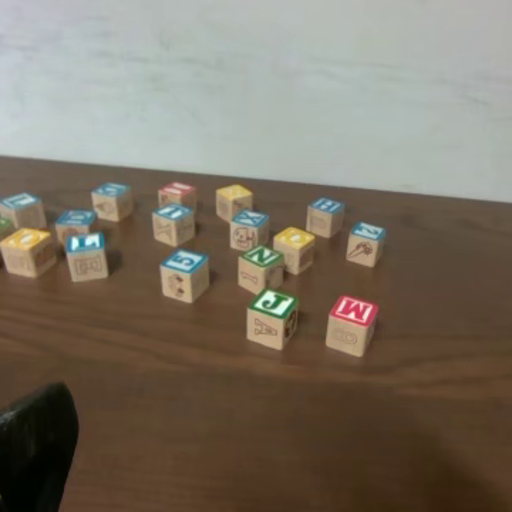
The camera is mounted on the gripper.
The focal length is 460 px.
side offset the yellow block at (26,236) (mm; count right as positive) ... -241
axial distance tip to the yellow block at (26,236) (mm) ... 296
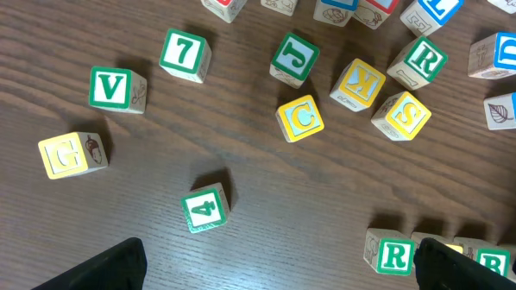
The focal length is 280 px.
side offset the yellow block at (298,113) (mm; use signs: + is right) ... 16
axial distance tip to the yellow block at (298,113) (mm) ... 143
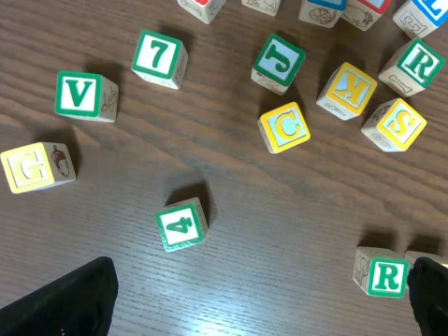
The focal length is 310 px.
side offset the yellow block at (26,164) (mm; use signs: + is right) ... -162
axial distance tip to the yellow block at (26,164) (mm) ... 118
